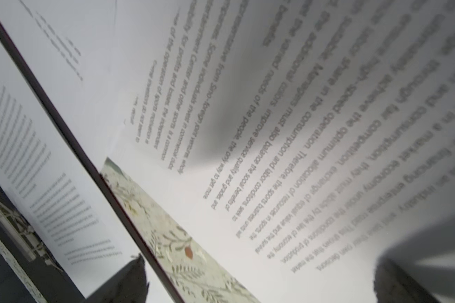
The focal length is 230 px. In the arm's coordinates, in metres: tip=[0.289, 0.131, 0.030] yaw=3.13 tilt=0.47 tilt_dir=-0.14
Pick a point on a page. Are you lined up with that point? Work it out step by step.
Page: at (370, 105)
Where the gripper would land: (280, 235)
Offset right in the picture ≈ 0.028 m
Offset up in the picture ≈ 0.064 m
Picture right, in the arm's axes = (cos(yaw), sin(yaw)) = (cos(3.13), sin(3.13)) = (-1.000, 0.012)
Picture up, in the arm's axes = (-sin(yaw), cos(yaw)) = (-0.012, -1.000)
Move = offset right × picture right + offset up × picture up = 0.028 × (-1.000, 0.012) + 0.064 × (-0.012, -1.000) = (-0.029, -0.064) m
New position = tip + move = (0.289, 0.131) + (-0.029, -0.064) = (0.260, 0.067) m
Length of the move = √((-0.029)² + (-0.064)²) = 0.070 m
Lined up (within 0.02 m)? 0.070 ≥ 0.02, so no
